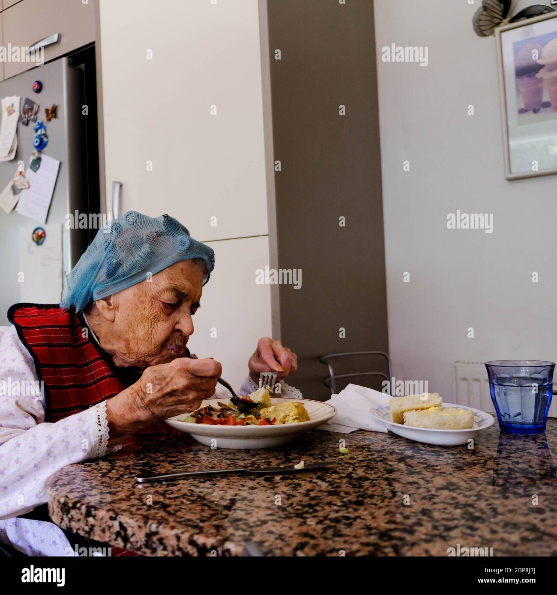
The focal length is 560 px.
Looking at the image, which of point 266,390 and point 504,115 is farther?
point 504,115

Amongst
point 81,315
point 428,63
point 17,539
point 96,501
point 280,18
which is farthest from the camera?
point 428,63

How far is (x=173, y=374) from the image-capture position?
3.01 feet

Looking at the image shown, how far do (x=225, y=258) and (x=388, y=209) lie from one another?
33.8 inches

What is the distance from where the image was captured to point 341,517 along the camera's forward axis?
57cm

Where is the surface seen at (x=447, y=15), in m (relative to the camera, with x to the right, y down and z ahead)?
(0.70, -1.17, 2.30)

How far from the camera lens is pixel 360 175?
2359 millimetres

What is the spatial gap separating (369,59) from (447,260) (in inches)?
37.3

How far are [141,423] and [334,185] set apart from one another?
4.92 feet

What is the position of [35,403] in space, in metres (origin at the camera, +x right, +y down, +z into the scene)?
(-0.43, 0.19, 0.99)

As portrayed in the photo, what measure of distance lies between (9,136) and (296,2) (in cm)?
151

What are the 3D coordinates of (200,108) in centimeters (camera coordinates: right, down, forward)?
(-29, -71, 209)

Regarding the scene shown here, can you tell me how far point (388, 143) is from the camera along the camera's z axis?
2.48 meters

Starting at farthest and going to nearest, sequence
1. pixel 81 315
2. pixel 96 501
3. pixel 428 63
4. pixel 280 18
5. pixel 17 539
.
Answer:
pixel 428 63 > pixel 280 18 > pixel 81 315 > pixel 17 539 > pixel 96 501

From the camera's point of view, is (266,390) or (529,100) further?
(529,100)

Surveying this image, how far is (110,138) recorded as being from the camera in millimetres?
2363

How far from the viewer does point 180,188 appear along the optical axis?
215cm

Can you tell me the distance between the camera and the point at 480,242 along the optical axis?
2232 mm

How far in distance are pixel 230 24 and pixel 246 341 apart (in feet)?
3.72

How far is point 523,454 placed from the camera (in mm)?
792

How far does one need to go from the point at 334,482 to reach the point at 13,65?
9.20 feet

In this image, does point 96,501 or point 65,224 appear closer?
point 96,501

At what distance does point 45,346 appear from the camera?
1.11m
